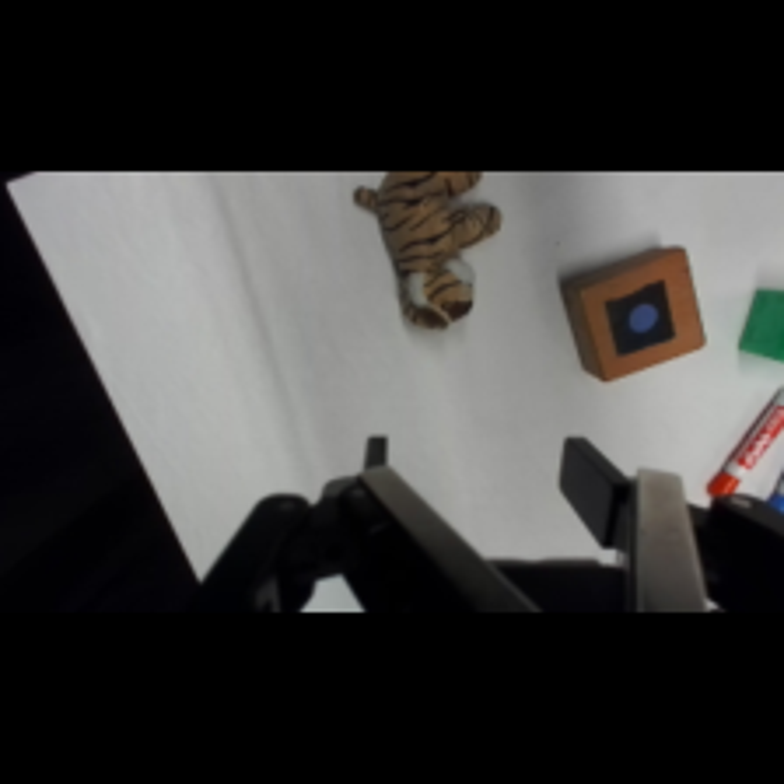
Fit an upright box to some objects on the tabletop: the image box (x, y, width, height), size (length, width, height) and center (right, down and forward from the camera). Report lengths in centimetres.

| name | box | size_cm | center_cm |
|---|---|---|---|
| tiger plush toy | [354, 172, 146, 157] | [12.4, 10.2, 5.7] | [3.9, -12.3, 34.5] |
| brown wooden block | [564, 248, 143, 134] | [9.5, 9.2, 3.7] | [20.3, -6.7, 36.5] |

